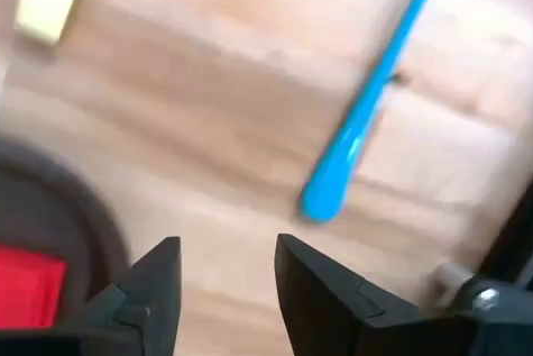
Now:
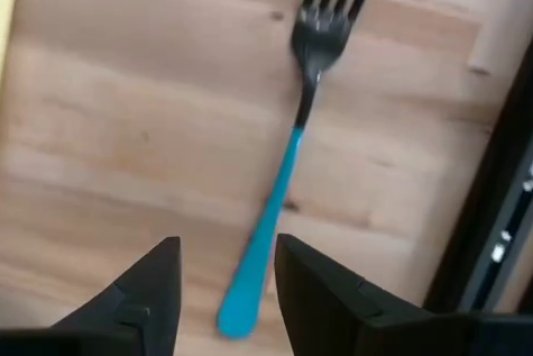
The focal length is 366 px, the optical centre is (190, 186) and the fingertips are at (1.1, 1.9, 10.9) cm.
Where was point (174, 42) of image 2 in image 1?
out of view
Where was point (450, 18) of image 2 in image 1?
out of view
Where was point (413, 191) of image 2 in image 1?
[522, 77]
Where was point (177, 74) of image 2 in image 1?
out of view
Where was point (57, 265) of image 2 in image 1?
[142, 120]
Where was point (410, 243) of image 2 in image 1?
[510, 136]
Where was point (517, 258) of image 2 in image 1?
out of view
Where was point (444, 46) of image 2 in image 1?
out of view
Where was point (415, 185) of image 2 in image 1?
[524, 71]
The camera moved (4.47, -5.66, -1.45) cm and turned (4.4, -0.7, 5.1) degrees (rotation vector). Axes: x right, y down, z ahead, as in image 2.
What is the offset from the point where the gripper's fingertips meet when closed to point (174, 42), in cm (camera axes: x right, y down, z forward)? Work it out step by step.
Match in image 1: out of view, so can't triangulate
Estimated depth ≈ 17.1 cm
Right of the camera = (x - centre x) · depth / focal length = (174 - 190) · 17.1 / 366 = -0.7 cm
Down from the camera = (y - centre y) · depth / focal length = (42 - 186) · 17.1 / 366 = -6.7 cm
From the fingertips = (right, down, depth) - fingertips = (-0.7, -6.7, 17.1) - (1.1, 1.9, 10.9) = (-1.8, -8.6, 6.2) cm
Between the fingers? no
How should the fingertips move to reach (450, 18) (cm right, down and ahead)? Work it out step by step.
Match in image 1: out of view, so can't triangulate
Estimated depth ≈ 18.0 cm
Right of the camera ≈ 13.0 cm
Down from the camera ≈ -8.4 cm
From the fingertips = (right, down, depth) - fingertips = (13.0, -8.4, 18.0) - (1.1, 1.9, 10.9) = (11.9, -10.3, 7.1) cm
Between the fingers? no
